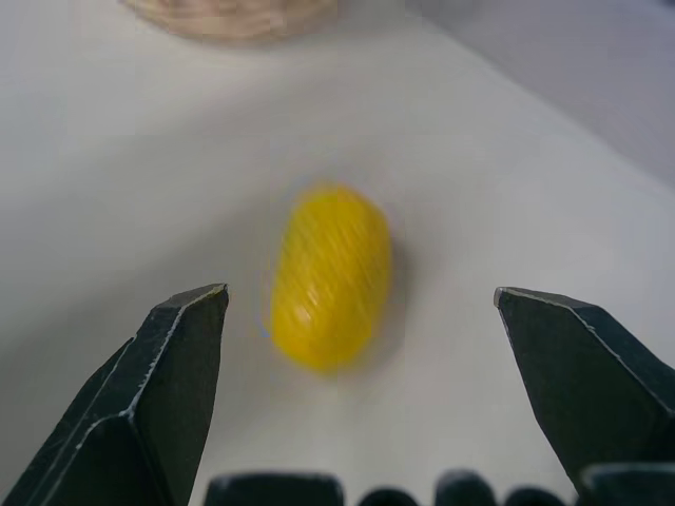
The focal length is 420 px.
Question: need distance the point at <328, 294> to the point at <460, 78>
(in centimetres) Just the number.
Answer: 19.2

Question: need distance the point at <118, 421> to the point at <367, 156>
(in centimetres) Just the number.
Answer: 19.3

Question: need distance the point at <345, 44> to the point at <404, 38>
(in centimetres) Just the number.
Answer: 4.2

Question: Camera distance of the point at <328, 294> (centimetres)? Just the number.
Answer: 14.6

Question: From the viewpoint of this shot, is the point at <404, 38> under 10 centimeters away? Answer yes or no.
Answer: no

